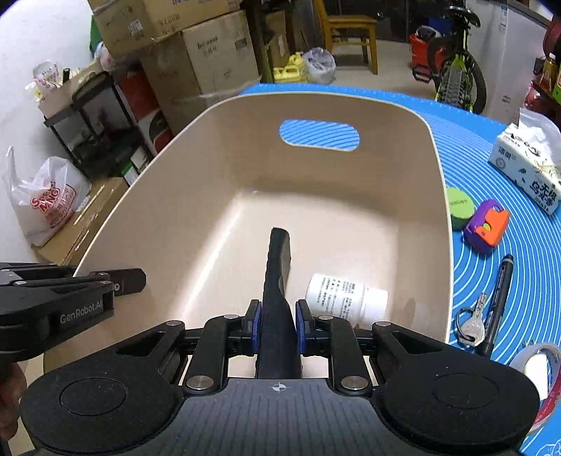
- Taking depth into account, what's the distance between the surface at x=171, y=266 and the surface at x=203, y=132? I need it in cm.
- Just about 12.9 centimetres.
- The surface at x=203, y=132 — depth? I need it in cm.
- I'd say 22.6 centimetres.
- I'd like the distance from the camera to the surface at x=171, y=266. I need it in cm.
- That's 22.6 centimetres.
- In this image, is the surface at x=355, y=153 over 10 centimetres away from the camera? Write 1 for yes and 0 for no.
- 1
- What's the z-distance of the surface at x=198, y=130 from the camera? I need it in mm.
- Around 218 millimetres.
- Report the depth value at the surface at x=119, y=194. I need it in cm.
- That's 82.0 centimetres.
